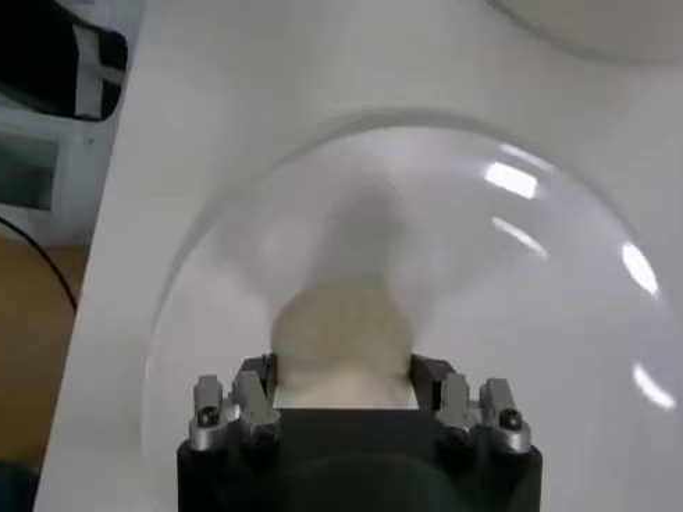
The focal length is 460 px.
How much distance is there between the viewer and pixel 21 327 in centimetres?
98.3

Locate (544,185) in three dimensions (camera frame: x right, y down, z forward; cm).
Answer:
(12.3, -4.2, 28.4)

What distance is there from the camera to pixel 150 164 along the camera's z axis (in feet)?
0.935

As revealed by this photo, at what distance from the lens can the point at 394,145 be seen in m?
0.278

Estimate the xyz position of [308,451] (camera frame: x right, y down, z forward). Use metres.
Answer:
(-0.010, 0.060, 0.140)

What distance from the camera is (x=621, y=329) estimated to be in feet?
0.944

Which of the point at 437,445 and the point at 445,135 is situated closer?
the point at 437,445

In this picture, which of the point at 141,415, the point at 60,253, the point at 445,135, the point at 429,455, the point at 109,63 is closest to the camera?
the point at 429,455

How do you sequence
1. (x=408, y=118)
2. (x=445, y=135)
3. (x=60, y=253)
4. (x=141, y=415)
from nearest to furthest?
1. (x=141, y=415)
2. (x=445, y=135)
3. (x=408, y=118)
4. (x=60, y=253)

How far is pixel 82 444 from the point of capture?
26.3 cm

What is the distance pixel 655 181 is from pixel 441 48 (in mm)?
168

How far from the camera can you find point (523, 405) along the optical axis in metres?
0.286

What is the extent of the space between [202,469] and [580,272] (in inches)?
9.87

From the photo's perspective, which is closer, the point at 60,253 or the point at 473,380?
the point at 473,380

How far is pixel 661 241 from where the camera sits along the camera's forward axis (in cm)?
31.0

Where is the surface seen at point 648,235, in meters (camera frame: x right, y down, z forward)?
(0.202, -0.013, 0.310)

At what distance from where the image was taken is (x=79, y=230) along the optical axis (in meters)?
0.794

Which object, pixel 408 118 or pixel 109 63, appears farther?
pixel 109 63

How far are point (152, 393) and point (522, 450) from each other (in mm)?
195

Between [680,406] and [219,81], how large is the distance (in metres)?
0.353

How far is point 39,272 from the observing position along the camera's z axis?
990 millimetres

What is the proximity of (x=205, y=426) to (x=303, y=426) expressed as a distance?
3.2cm

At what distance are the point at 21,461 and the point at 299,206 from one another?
3.513 ft
